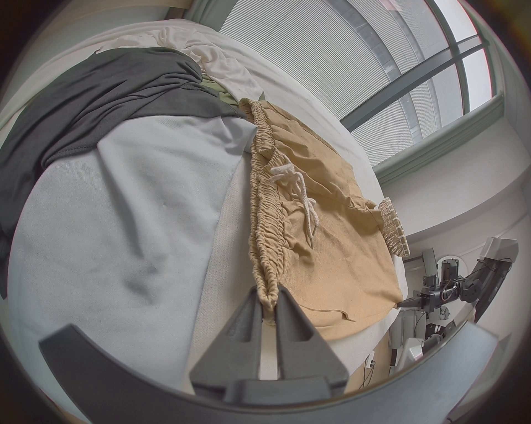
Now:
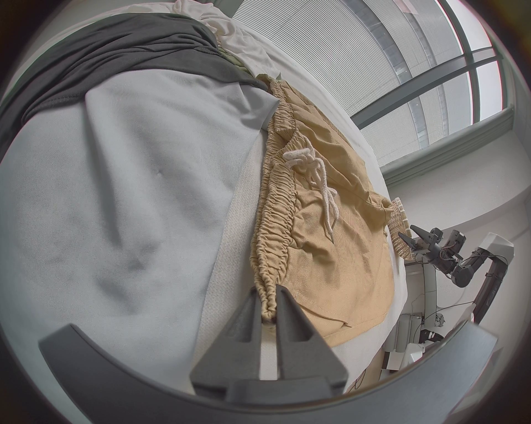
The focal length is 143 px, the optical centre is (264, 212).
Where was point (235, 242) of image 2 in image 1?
[223, 251]
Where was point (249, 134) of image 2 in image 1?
[232, 161]
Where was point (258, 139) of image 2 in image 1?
[240, 163]
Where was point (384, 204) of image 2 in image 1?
[369, 206]
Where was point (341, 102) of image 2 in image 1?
[330, 106]
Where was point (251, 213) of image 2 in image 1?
[235, 227]
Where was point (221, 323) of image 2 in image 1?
[214, 312]
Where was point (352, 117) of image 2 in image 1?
[342, 120]
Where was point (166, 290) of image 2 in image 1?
[174, 286]
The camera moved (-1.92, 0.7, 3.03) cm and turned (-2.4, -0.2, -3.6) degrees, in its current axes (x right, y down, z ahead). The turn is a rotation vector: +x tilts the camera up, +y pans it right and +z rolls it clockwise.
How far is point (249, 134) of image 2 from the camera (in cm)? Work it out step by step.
Same point in image 1: (232, 161)
Lens distortion: too large to triangulate
Estimated depth ≈ 13.1 cm
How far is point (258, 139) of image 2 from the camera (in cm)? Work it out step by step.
Same point in image 1: (240, 163)
Lens distortion: too large to triangulate
Estimated depth ≈ 14.8 cm
